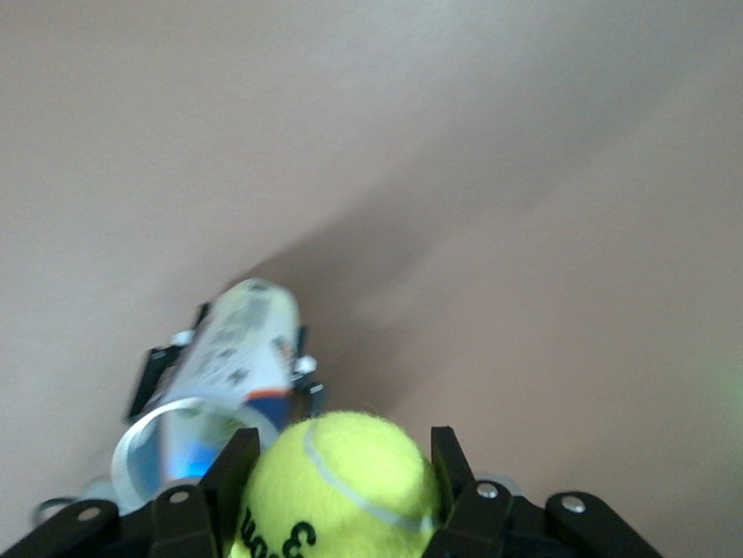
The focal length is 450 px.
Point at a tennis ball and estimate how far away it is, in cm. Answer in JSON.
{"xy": [344, 487], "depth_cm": 11.9}
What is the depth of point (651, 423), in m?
0.498
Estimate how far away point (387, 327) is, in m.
0.430
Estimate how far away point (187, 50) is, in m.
0.348
